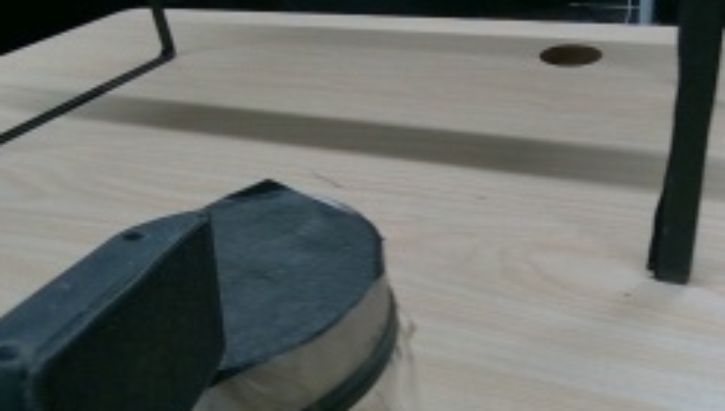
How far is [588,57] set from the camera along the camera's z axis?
1.558ft

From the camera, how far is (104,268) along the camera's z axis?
76mm

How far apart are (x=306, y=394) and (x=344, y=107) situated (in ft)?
1.173

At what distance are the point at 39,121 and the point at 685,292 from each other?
461mm

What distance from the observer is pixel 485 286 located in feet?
0.886

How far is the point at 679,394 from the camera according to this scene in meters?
0.205

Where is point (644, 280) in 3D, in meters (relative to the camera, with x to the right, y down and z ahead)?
(0.119, 0.032, 0.255)

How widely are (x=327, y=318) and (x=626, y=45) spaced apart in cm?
45.6

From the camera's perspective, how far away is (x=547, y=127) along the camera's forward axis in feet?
1.260

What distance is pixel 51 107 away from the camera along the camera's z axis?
1.769ft

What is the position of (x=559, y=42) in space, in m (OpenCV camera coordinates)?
(0.163, -0.135, 0.508)

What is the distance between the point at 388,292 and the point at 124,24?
0.690 metres

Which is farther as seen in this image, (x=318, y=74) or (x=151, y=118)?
(x=318, y=74)

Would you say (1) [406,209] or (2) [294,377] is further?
(1) [406,209]

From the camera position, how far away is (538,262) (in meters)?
0.277

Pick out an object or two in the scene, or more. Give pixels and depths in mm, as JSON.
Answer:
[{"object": "jar", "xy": [283, 397], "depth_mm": 110}]

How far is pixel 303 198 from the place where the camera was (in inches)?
5.65

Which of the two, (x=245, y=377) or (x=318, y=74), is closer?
(x=245, y=377)
